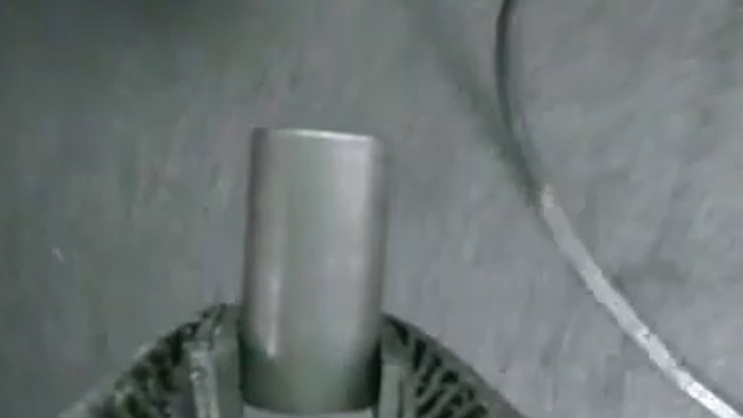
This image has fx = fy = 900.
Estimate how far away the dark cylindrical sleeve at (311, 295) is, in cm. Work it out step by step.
Physical span: about 3.8 cm
Edges: (304, 415), (321, 131)
Span in pixels = sqrt((321 - 304)^2 + (415 - 131)^2) = 285 px
Depth = focal length * physical span / span in pixels = 900 * 3.8 / 285 = 12.0 cm
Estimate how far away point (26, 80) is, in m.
0.21
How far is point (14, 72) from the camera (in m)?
0.21
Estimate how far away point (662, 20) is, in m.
0.18
